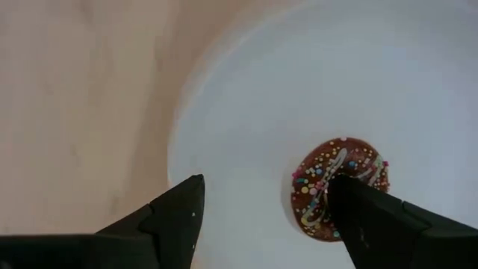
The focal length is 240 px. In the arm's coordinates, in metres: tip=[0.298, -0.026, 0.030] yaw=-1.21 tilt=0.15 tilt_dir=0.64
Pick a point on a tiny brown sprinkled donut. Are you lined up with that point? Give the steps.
Tiny brown sprinkled donut: at (314, 175)
Going straight down, the gripper lands at: (261, 165)
Offset right in the picture ≈ 0.021 m
Offset up in the picture ≈ 0.005 m (measured in the arm's xy plane; from this camera angle, the point appears below the landing spot)
Picture right, in the arm's axes = (cos(yaw), sin(yaw)) = (cos(-1.21), sin(-1.21)) = (0.353, -0.936)
Picture up, in the arm's axes = (-sin(yaw), cos(yaw)) = (0.936, 0.353)
Move = offset right * picture right + offset up * picture up = 0.021 * (0.353, -0.936) + 0.005 * (0.936, 0.353) = (0.012, -0.018) m
Target = tip + move = (0.298, -0.026) + (0.012, -0.018) = (0.310, -0.044) m
Length of the move = sqrt(0.012^2 + (-0.018)^2) = 0.022 m
Lined up (within 0.02 m)? 0.022 >= 0.02, so no
